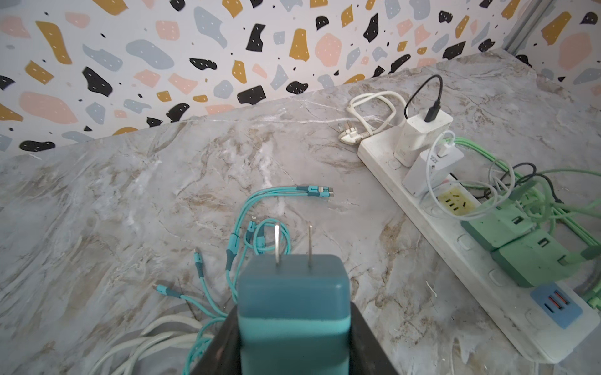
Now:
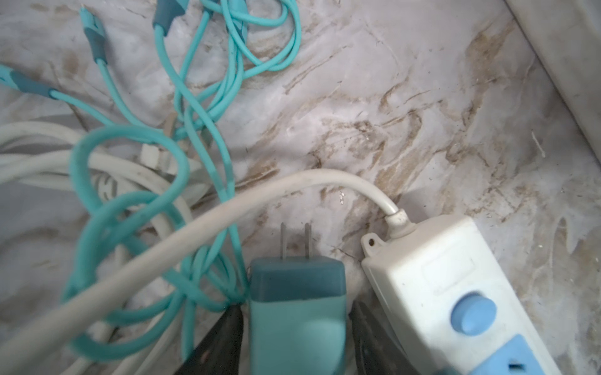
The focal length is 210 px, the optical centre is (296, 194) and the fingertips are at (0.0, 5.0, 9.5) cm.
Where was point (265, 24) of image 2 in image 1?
[273, 247]
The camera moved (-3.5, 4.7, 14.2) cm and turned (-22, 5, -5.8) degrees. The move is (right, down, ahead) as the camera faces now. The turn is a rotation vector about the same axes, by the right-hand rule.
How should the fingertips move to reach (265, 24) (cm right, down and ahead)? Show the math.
Match in image 1: (273, 247)
Lens distortion: small, but non-square pixels can throw off triangulation
Depth ≈ 12.4 cm
Right of the camera ≈ -1.8 cm
Down from the camera ≈ -9.4 cm
From the fingertips = (right, down, depth) - fingertips = (-1.8, -9.4, 12.4) - (0.0, 5.0, 9.5) = (-1.8, -14.4, 2.9) cm
If I closed now, would that point be between the fingertips? no
